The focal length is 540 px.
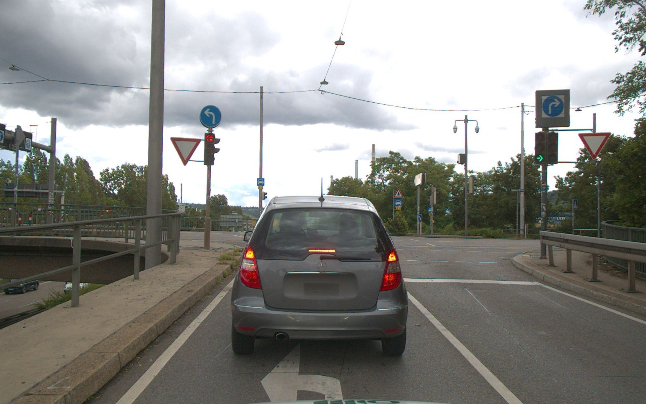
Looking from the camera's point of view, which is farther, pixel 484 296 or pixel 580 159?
pixel 580 159

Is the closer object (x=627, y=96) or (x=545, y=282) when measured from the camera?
(x=545, y=282)

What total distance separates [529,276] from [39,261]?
1511 centimetres

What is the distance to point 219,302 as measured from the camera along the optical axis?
26.6 feet

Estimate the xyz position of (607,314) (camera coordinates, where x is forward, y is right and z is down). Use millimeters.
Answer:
(7891, 4049, 1604)

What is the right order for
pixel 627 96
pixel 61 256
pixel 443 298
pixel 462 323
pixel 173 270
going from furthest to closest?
1. pixel 627 96
2. pixel 61 256
3. pixel 173 270
4. pixel 443 298
5. pixel 462 323

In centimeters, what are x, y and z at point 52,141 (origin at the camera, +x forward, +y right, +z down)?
(4068, -2060, -405)

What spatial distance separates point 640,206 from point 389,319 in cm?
1346

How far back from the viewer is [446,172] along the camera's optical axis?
5701cm

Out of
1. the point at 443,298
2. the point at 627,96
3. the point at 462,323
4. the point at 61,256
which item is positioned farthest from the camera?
the point at 627,96

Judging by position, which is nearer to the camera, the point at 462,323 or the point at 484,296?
the point at 462,323

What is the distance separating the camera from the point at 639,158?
14563 mm

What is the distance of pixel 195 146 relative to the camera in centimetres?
1505

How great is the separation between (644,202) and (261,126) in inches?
1364

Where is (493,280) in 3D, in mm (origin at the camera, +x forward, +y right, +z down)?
(11378, 3468, 1628)

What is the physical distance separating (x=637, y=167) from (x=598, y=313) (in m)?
9.03

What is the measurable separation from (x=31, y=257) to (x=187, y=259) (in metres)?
8.38

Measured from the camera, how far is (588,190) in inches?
1760

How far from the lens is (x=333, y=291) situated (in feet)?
16.5

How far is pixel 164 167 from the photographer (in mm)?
11624

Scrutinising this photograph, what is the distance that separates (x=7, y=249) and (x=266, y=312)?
15.6 m

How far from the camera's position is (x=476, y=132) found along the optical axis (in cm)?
2954

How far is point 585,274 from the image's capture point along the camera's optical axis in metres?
11.4
